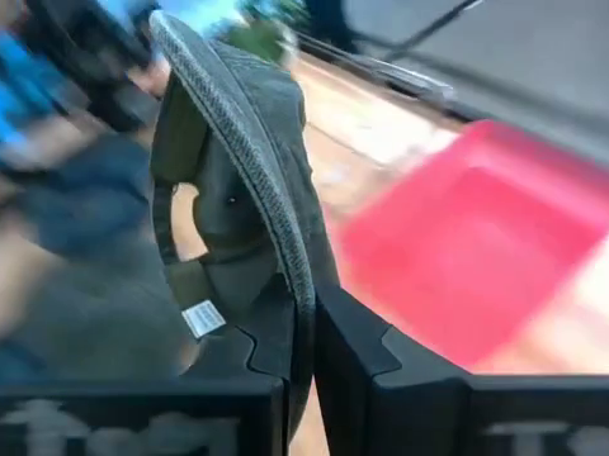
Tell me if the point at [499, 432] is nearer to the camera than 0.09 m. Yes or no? yes
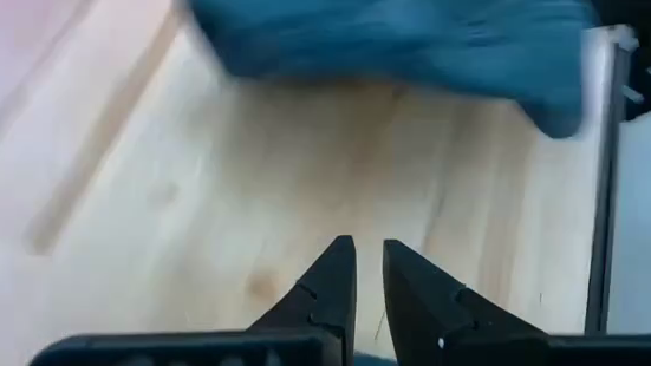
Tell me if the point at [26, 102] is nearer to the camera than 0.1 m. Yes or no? no
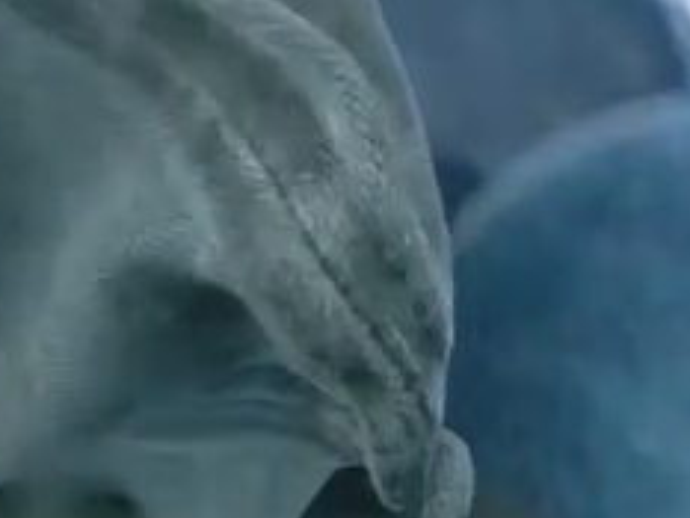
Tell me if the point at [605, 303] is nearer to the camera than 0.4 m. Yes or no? yes
